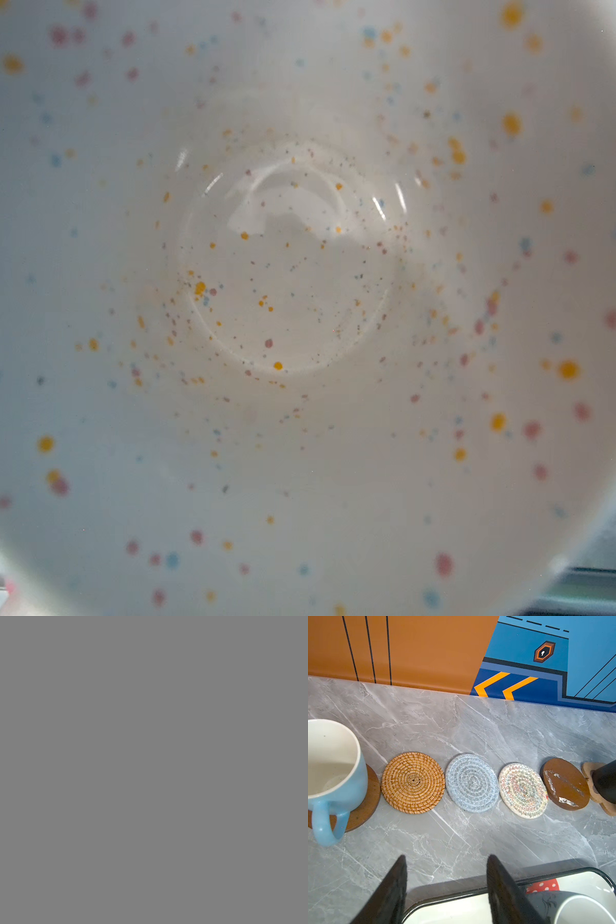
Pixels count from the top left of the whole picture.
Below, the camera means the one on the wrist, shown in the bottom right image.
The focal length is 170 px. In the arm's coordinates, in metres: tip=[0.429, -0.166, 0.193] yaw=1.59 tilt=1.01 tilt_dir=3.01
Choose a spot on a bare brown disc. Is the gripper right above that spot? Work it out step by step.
Bare brown disc: at (565, 784)
Going straight down, the gripper lands at: (416, 872)
Gap right in the image ≈ 0.295 m
Gap up in the image ≈ 0.147 m
Image right, in the arm's axes = (cos(yaw), sin(yaw)) = (cos(1.59), sin(1.59)) = (-0.019, 1.000)
Image up, in the arm's axes = (-sin(yaw), cos(yaw)) = (-1.000, -0.019)
Move = gap right × image right + gap up × image up = 0.295 × (-0.019, 1.000) + 0.147 × (-1.000, -0.019) = (-0.153, 0.292) m
Target = tip + move = (0.429, -0.166) + (-0.153, 0.292) = (0.276, 0.126) m
Distance to move = √((-0.153)² + 0.292²) = 0.330 m
Lined up (within 0.02 m)? 0.330 ≥ 0.02, so no
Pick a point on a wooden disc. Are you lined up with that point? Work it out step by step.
Wooden disc: at (365, 807)
Going straight down, the gripper lands at: (416, 872)
Gap right in the image ≈ -0.082 m
Gap up in the image ≈ 0.078 m
Image right, in the arm's axes = (cos(yaw), sin(yaw)) = (cos(1.59), sin(1.59)) = (-0.019, 1.000)
Image up, in the arm's axes = (-sin(yaw), cos(yaw)) = (-1.000, -0.019)
Move = gap right × image right + gap up × image up = -0.082 × (-0.019, 1.000) + 0.078 × (-1.000, -0.019) = (-0.076, -0.083) m
Target = tip + move = (0.429, -0.166) + (-0.076, -0.083) = (0.353, -0.249) m
Distance to move = √((-0.076)² + (-0.083)²) = 0.113 m
Lined up (within 0.02 m)? 0.113 ≥ 0.02, so no
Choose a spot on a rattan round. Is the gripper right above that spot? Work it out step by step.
Rattan round: at (413, 782)
Going straight down, the gripper lands at: (416, 872)
Gap right in the image ≈ -0.017 m
Gap up in the image ≈ 0.124 m
Image right, in the arm's axes = (cos(yaw), sin(yaw)) = (cos(1.59), sin(1.59)) = (-0.019, 1.000)
Image up, in the arm's axes = (-sin(yaw), cos(yaw)) = (-1.000, -0.019)
Move = gap right × image right + gap up × image up = -0.017 × (-0.019, 1.000) + 0.124 × (-1.000, -0.019) = (-0.124, -0.019) m
Target = tip + move = (0.429, -0.166) + (-0.124, -0.019) = (0.305, -0.185) m
Distance to move = √((-0.124)² + (-0.019)²) = 0.125 m
Lined up (within 0.02 m)? 0.125 ≥ 0.02, so no
